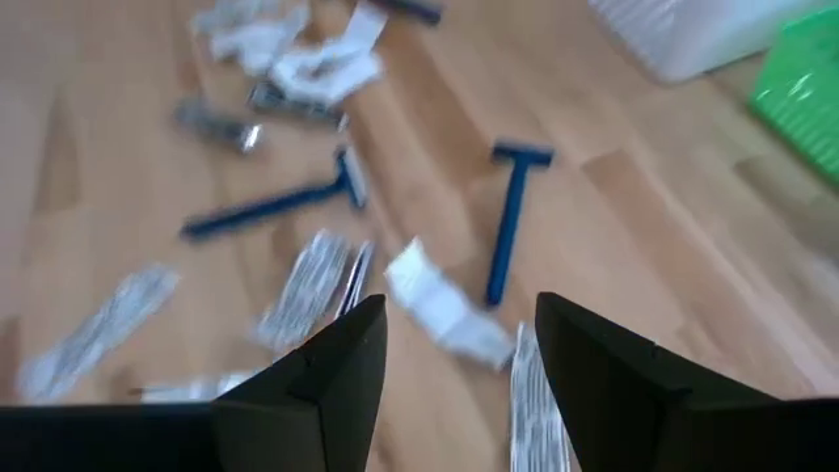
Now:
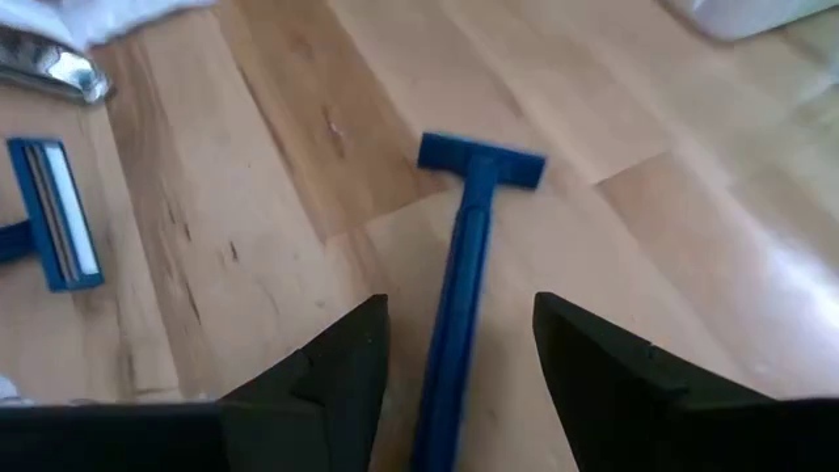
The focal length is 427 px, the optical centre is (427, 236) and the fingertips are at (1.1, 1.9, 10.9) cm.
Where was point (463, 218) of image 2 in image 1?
[511, 190]
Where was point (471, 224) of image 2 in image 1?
[514, 193]
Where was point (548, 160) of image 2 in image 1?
[556, 154]
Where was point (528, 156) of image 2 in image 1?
[544, 154]
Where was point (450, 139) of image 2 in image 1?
[505, 149]
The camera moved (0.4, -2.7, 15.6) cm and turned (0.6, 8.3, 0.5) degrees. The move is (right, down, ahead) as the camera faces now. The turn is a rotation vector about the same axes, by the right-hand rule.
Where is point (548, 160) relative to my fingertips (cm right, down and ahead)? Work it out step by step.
Match in image 1: (556, 154)
Lens distortion: small
Corrected for the turn = (556, 154) rotated by (-0.6, -8.3, -0.5) degrees = (490, 160)
Disparity in x = 490 - 548 = -58 px
Pixels from centre = 490 - 427 = 63 px
Depth = (focal length * move right - pixels from centre * move ahead) / disparity = (427 * 0.4 - 63 * 15.6) / (-58) = (170.8 - 982.8) / (-58) = -812 / (-58) = 14.0 cm
Right of the camera = (x - centre x) * depth / focal length = (548 - 427) * 14.0 / 427 = 4.0 cm
Down from the camera = (y - centre y) * depth / focal length = (160 - 236) * 14.0 / 427 = -2.5 cm
From the fingertips = (right, down, depth) - fingertips = (4.0, -2.5, 14.0) - (1.1, 1.9, 10.9) = (2.9, -4.4, 3.1) cm
Would the fingertips close on that exact spot? no
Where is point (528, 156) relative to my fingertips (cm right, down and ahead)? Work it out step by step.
Match in image 1: (544, 154)
Lens distortion: small
Corrected for the turn = (544, 154) rotated by (-0.6, -8.3, -0.5) degrees = (479, 160)
Disparity in x = 479 - 528 = -49 px
Pixels from centre = 479 - 427 = 52 px
Depth = (focal length * move right - pixels from centre * move ahead) / disparity = (427 * 0.4 - 52 * 15.6) / (-49) = (170.8 - 811.2) / (-49) = -640.4 / (-49) = 13.1 cm
Right of the camera = (x - centre x) * depth / focal length = (528 - 427) * 13.1 / 427 = 3.1 cm
Down from the camera = (y - centre y) * depth / focal length = (156 - 236) * 13.1 / 427 = -2.5 cm
From the fingertips = (right, down, depth) - fingertips = (3.1, -2.5, 13.1) - (1.1, 1.9, 10.9) = (2.0, -4.4, 2.2) cm
Would the fingertips close on that exact spot? no
